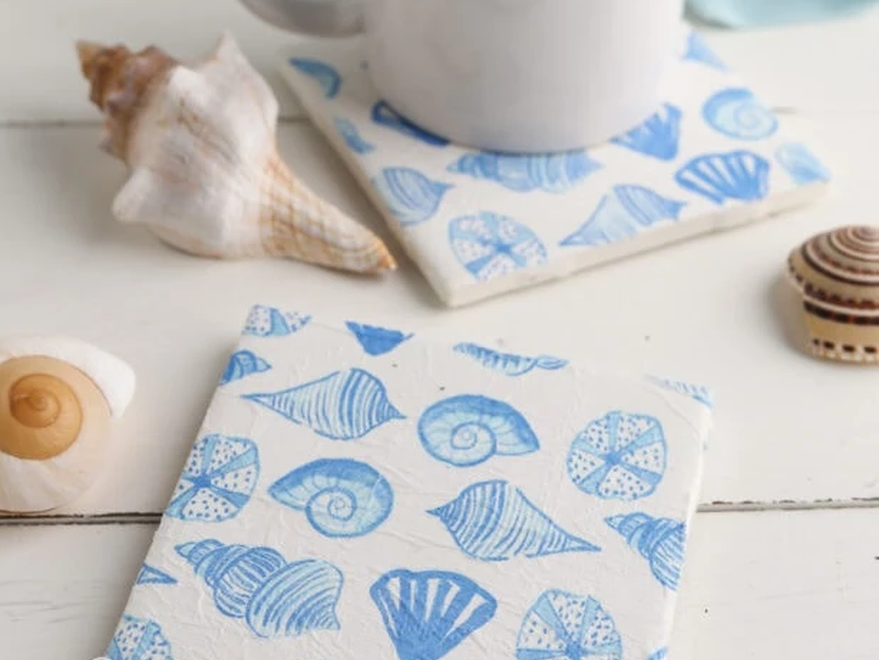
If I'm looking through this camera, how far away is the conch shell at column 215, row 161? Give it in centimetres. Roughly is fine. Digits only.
65
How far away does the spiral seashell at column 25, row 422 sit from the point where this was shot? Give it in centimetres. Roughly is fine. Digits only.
58
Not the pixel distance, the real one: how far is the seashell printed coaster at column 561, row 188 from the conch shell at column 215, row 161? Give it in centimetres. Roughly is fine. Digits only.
9
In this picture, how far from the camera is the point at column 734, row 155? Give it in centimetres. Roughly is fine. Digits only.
68
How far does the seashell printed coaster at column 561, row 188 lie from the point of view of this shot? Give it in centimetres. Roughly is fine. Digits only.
67
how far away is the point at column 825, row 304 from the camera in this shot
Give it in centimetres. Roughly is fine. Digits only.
63
